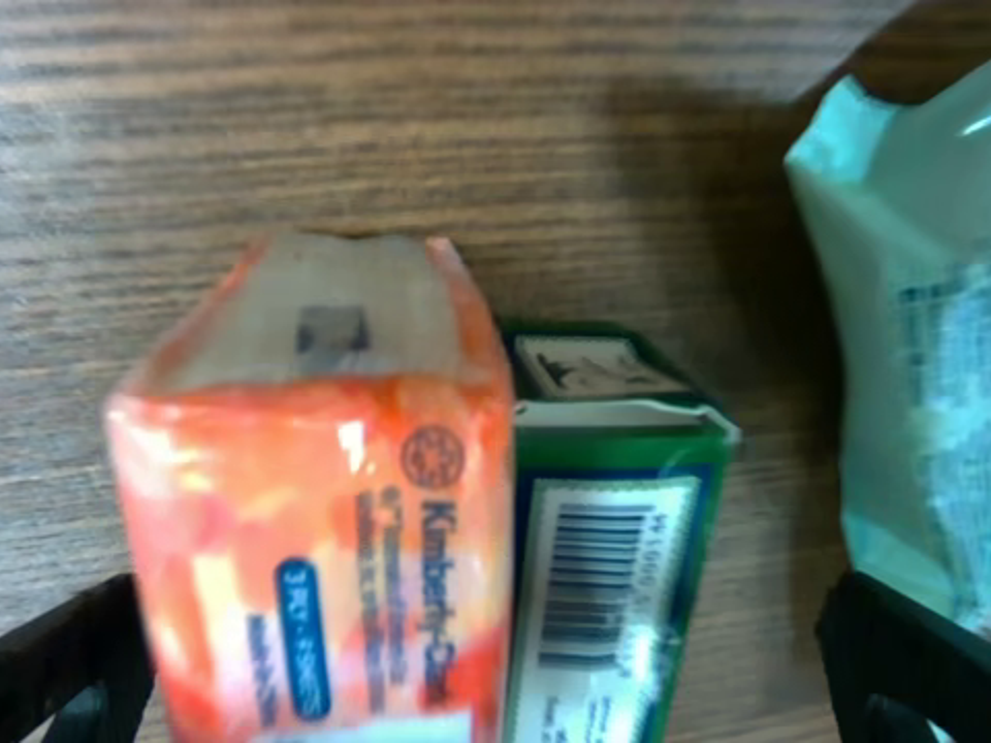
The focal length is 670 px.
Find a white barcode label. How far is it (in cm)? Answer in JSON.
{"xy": [608, 529], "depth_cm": 7.0}
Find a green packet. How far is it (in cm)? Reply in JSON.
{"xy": [626, 440], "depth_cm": 6.7}
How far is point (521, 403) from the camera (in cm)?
6.8
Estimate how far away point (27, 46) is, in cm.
7.3
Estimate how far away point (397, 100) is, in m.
0.081
